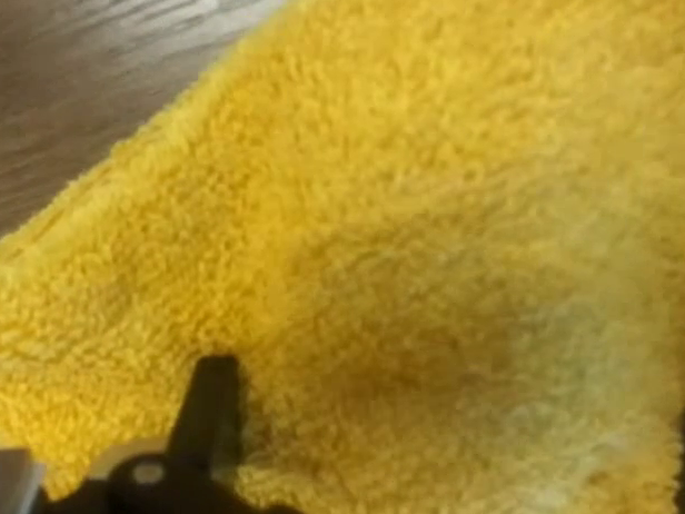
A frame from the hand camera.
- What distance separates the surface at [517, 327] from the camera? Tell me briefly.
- It's 5.7 in away.
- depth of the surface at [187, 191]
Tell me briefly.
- The surface at [187, 191] sits about 6.0 in away.
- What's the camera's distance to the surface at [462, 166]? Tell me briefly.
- I'd estimate 5.6 in.
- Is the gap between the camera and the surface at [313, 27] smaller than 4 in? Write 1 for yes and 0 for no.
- 0
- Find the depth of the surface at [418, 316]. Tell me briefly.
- Around 5.8 in.
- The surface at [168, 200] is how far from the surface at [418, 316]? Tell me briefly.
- Just about 2.0 in.
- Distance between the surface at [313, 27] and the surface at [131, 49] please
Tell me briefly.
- They're about 1.5 in apart.
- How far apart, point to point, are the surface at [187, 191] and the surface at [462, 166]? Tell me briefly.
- 2.0 in or so.
